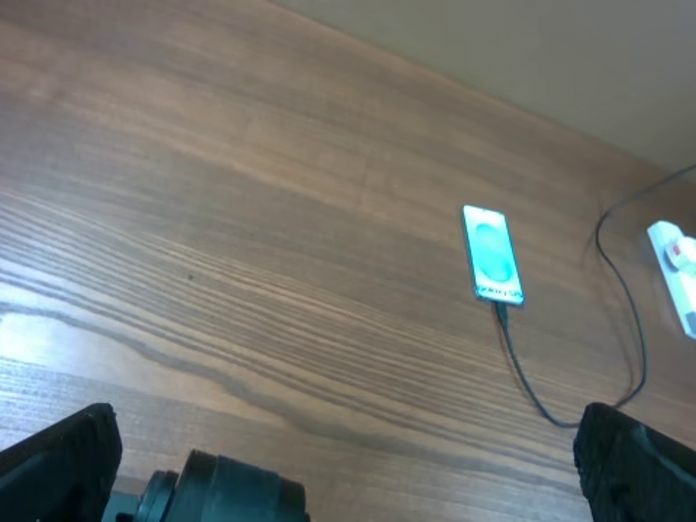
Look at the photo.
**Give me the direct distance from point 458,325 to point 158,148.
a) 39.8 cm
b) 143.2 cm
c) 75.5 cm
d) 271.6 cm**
a

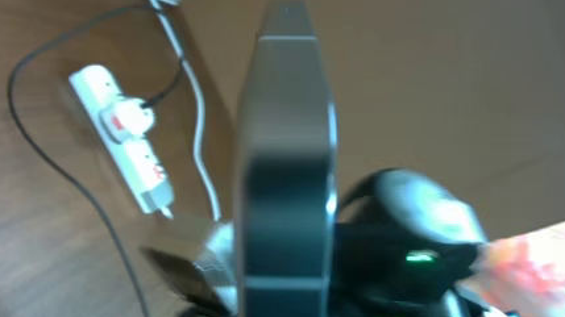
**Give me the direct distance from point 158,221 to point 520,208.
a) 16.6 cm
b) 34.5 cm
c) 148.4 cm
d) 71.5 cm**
d

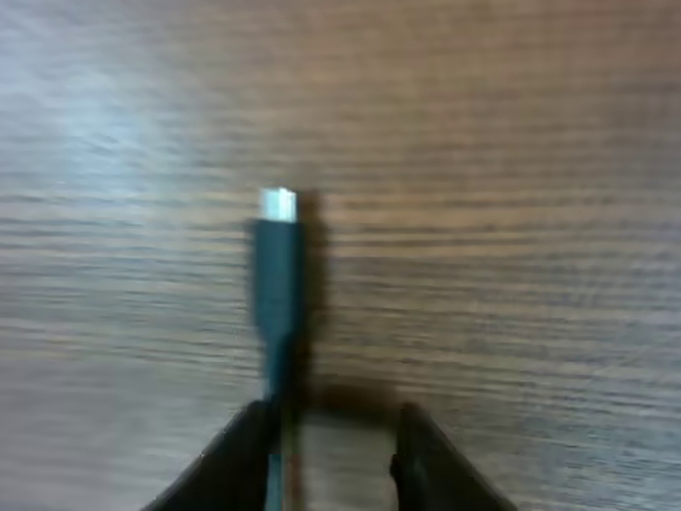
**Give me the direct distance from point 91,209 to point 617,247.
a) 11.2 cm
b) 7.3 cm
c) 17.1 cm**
a

